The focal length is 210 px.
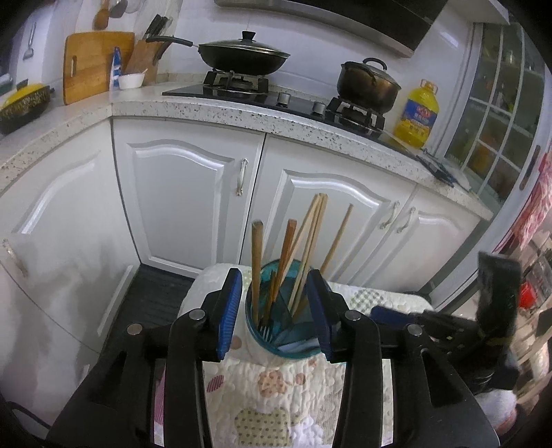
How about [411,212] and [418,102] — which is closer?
[411,212]

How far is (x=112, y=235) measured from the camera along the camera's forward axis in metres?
0.58

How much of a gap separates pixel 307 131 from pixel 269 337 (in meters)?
0.40

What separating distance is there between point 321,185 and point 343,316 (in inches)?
19.33

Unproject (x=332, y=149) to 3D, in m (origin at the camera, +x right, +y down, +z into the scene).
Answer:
(0.134, -0.173, 0.448)

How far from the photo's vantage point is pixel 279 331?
0.25m

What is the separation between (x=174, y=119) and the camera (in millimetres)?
430

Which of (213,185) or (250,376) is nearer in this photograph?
(250,376)

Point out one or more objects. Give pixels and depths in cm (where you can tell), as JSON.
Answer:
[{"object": "quilted patchwork cloth", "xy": [276, 386], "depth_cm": 25.6}, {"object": "wok", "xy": [242, 55], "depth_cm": 49.0}, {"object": "cutting board", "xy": [93, 65]}, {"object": "pot", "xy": [367, 86], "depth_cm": 52.2}, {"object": "speckled counter", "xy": [221, 114], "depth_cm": 40.8}, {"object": "oil bottle", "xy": [417, 114], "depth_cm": 70.1}]

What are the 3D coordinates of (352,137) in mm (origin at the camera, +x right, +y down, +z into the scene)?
(184, -203, 438)

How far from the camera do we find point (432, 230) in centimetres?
60.8

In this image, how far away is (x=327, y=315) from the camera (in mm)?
82

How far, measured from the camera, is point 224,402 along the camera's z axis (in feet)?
0.72

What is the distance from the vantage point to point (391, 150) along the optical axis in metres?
0.49

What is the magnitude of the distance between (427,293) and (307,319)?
0.95m

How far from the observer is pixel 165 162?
0.51 m

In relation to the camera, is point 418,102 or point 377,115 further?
point 418,102

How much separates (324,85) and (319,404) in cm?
111.3
